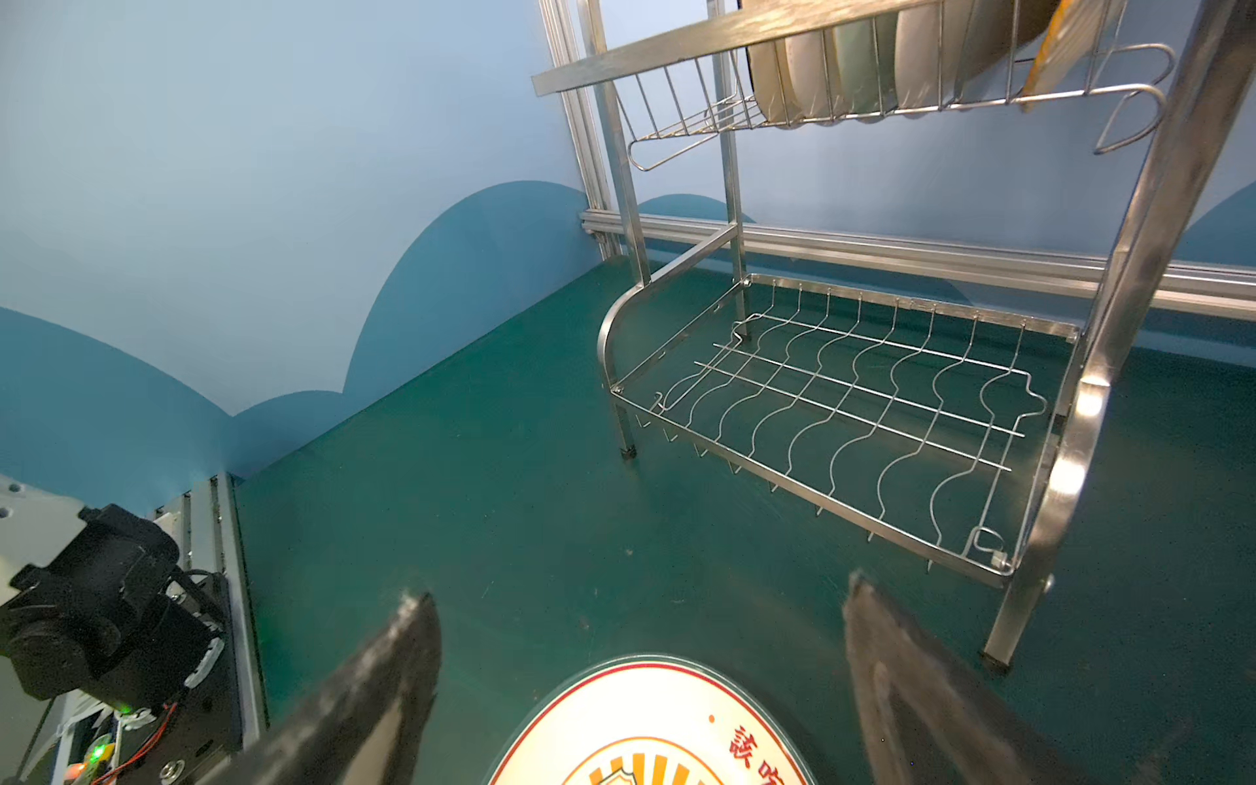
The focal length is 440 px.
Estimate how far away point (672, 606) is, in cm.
33.8
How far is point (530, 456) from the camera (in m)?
0.506
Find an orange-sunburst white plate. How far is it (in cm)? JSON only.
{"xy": [651, 721], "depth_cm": 27.8}
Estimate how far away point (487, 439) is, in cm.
55.0
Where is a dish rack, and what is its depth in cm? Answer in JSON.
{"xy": [905, 394], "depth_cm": 44.6}
